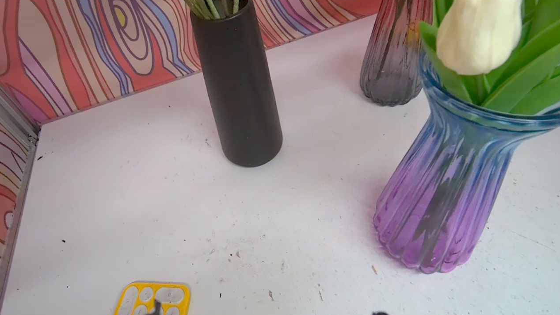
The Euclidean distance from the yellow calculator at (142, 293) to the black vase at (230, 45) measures 0.289 metres.
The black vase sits 0.322 metres from the camera.
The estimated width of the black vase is 0.080 metres.
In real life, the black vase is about 0.201 metres long.
